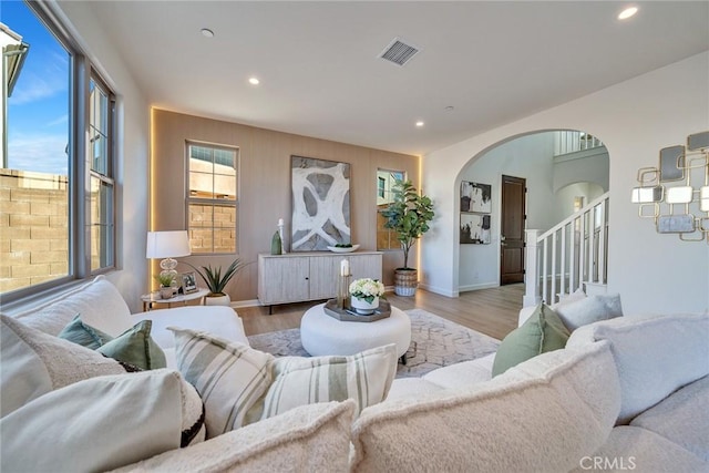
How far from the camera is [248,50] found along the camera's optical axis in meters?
2.19

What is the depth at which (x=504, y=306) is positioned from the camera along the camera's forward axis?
403 centimetres

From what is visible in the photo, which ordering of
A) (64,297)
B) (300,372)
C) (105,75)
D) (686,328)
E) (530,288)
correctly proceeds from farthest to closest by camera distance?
1. (530,288)
2. (105,75)
3. (64,297)
4. (686,328)
5. (300,372)

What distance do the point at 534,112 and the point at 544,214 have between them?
375cm

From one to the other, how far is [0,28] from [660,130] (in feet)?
15.0

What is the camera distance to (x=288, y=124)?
12.2ft

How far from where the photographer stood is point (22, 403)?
0.51m

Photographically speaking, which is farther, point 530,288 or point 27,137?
point 530,288

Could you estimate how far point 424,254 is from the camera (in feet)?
17.0

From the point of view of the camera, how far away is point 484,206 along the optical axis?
5.29m

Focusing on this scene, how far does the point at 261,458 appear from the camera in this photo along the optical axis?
0.38m

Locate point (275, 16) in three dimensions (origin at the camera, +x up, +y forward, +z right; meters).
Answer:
(1.56, 1.83, -0.56)

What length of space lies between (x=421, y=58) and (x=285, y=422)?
107 inches

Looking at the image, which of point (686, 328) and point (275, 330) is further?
point (275, 330)

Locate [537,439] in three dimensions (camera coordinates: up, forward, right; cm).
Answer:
(-39, 49, 35)

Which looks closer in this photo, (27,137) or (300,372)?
(300,372)

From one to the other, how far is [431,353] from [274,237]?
8.33ft

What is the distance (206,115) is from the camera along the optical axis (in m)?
3.48

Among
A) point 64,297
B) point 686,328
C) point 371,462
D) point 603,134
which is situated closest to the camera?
point 371,462

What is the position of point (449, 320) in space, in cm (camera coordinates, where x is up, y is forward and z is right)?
(-108, 332, 121)

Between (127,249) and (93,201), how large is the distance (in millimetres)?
628

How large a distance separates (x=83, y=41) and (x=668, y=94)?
15.2 feet

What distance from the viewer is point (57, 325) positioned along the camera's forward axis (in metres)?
0.96
